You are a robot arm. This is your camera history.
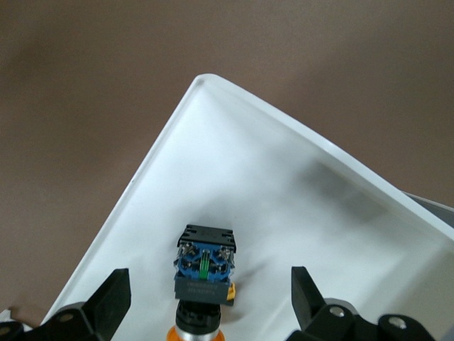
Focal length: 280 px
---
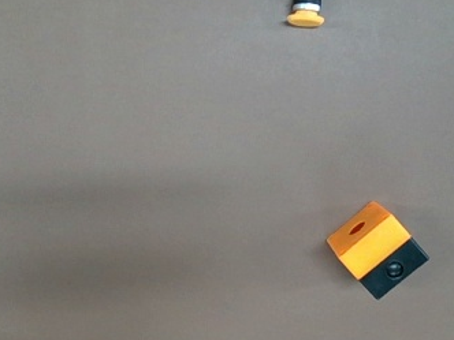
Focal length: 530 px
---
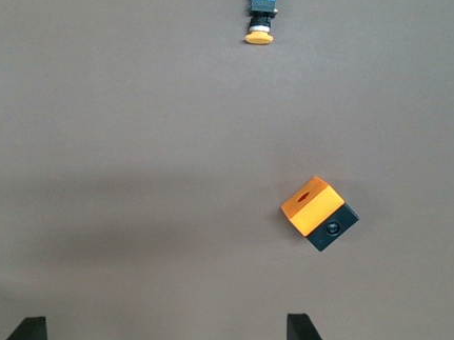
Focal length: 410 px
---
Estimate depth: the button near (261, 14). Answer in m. 0.567
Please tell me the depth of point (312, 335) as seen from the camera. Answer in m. 0.132
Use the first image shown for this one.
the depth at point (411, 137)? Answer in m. 0.398
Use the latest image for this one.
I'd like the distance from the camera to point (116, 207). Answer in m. 0.625
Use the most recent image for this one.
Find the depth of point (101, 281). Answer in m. 0.644
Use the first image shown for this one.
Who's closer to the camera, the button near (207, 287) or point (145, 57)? button near (207, 287)
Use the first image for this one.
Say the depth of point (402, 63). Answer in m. 0.378
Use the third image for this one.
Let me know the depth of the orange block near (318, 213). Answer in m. 0.562
